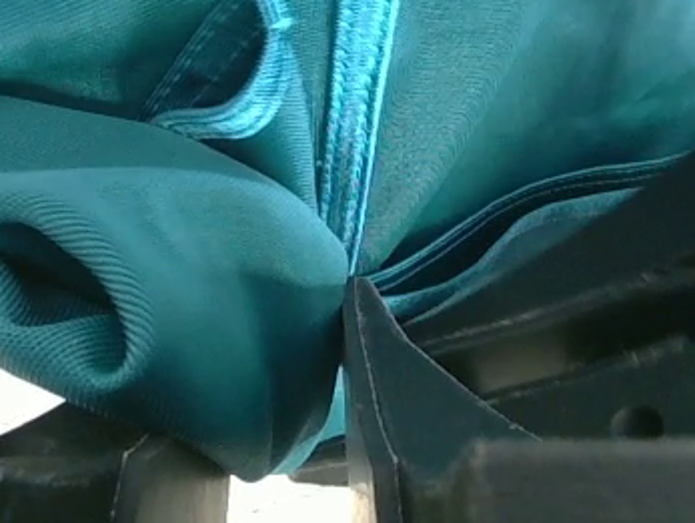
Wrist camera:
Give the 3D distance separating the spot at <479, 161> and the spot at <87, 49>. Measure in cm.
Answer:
10.2 cm
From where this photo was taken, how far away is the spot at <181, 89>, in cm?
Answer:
11.7 cm
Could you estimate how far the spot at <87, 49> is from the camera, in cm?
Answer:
10.6 cm
